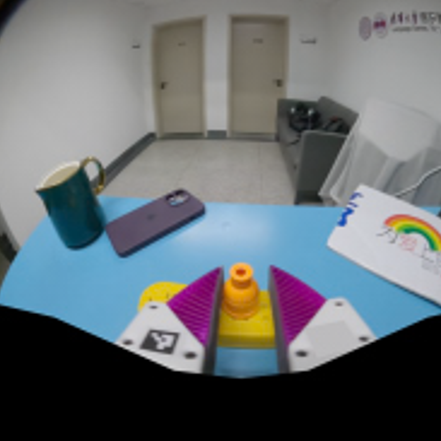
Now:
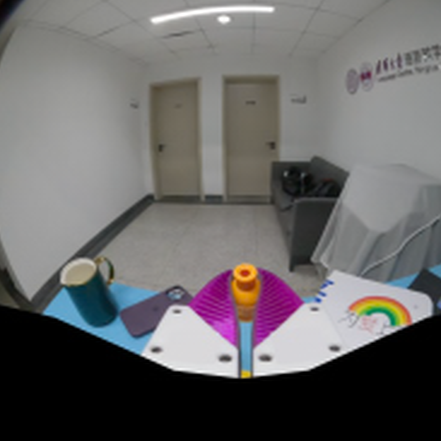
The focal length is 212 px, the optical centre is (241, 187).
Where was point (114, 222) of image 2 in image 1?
[114, 162]
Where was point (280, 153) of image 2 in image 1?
[287, 90]
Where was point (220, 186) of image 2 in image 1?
[224, 121]
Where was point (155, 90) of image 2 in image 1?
[158, 30]
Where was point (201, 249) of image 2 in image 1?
[204, 183]
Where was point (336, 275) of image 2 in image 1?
[364, 189]
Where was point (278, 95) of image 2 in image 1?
[287, 34]
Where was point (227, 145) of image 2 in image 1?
[232, 81]
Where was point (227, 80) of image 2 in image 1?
[234, 19]
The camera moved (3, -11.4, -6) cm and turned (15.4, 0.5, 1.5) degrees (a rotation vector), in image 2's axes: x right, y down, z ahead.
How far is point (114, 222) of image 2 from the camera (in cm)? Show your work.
Match in image 1: (114, 162)
Lens distortion: too large to triangulate
Depth ≈ 247.1 cm
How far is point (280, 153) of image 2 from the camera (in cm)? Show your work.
Match in image 1: (287, 90)
Lens distortion: too large to triangulate
Depth ≈ 343.2 cm
